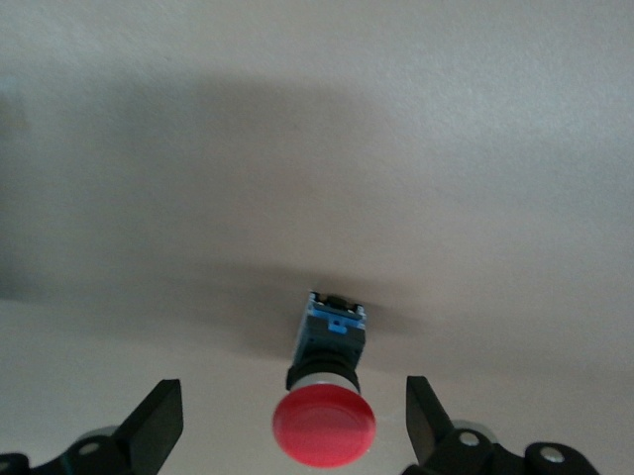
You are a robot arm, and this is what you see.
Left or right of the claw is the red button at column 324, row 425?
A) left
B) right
B)
